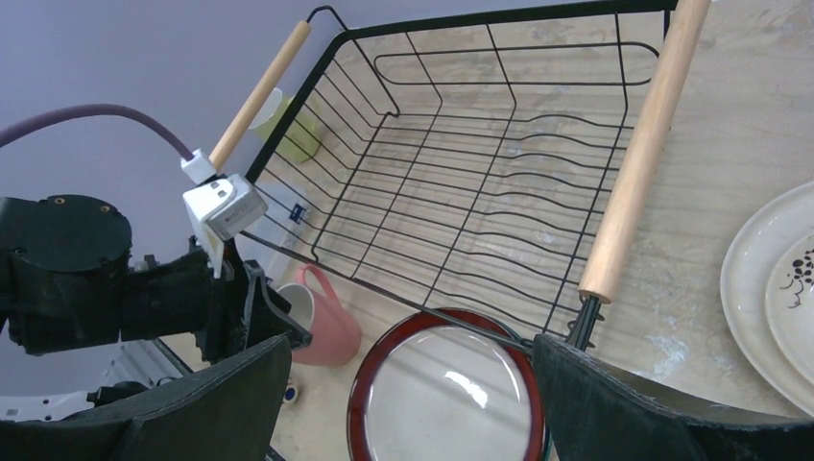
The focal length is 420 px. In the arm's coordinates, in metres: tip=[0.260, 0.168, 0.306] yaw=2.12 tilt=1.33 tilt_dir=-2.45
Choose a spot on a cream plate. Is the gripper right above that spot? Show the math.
Cream plate: pixel (781, 223)
Going straight down, the gripper lands at: (572, 430)
Error right in the picture: about 0.203 m
Error up in the picture: about 0.143 m
Picture right, in the arm's axes = (cos(yaw), sin(yaw)) = (cos(2.12), sin(2.12)) = (-0.522, 0.853)
Picture up, in the arm's axes = (-sin(yaw), cos(yaw)) = (-0.853, -0.522)
Move = error right * picture right + error up * picture up = 0.203 * (-0.522, 0.853) + 0.143 * (-0.853, -0.522) = (-0.228, 0.099) m
New position = tip + move = (0.260, 0.168) + (-0.228, 0.099) = (0.032, 0.267) m
Distance to move = sqrt((-0.228)^2 + 0.099^2) = 0.249 m
Lined up (within 0.02 m)? 0.249 >= 0.02, so no
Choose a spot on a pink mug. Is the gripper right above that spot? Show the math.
Pink mug: pixel (318, 312)
Going straight down, the gripper lands at: (572, 430)
Error right in the picture: about -0.221 m
Error up in the picture: about 0.121 m
Picture right, in the arm's axes = (cos(yaw), sin(yaw)) = (cos(2.12), sin(2.12)) = (-0.522, 0.853)
Picture up, in the arm's axes = (-sin(yaw), cos(yaw)) = (-0.853, -0.522)
Move = error right * picture right + error up * picture up = -0.221 * (-0.522, 0.853) + 0.121 * (-0.853, -0.522) = (0.012, -0.252) m
New position = tip + move = (0.260, 0.168) + (0.012, -0.252) = (0.272, -0.084) m
Distance to move = sqrt(0.012^2 + (-0.252)^2) = 0.252 m
Lined up (within 0.02 m)? 0.252 >= 0.02, so no
